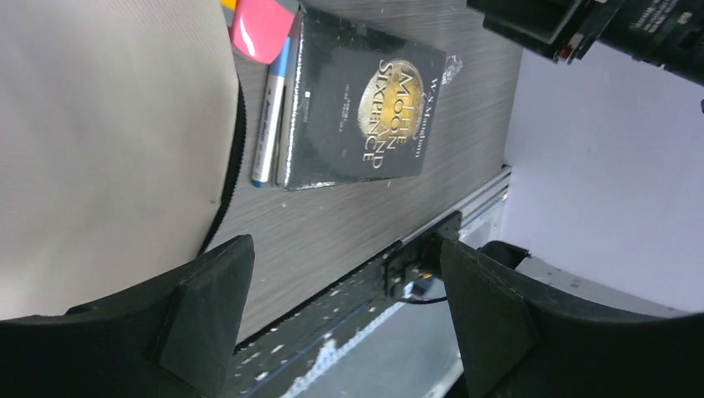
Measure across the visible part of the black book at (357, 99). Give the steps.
Actual size: about 14.9 cm
Edges: (340, 183), (372, 27)
Size in pixels = sqrt((372 - 340)^2 + (183 - 27)^2) = 159 px
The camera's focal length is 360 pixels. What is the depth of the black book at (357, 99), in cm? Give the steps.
Depth = focal length * actual size / size in pixels = 360 * 14.9 / 159 = 33.7 cm
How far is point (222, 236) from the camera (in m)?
0.305
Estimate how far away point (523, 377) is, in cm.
7.8
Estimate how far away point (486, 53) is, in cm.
52.5
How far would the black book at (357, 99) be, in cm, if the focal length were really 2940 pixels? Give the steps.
Depth = focal length * actual size / size in pixels = 2940 * 14.9 / 159 = 275.5 cm
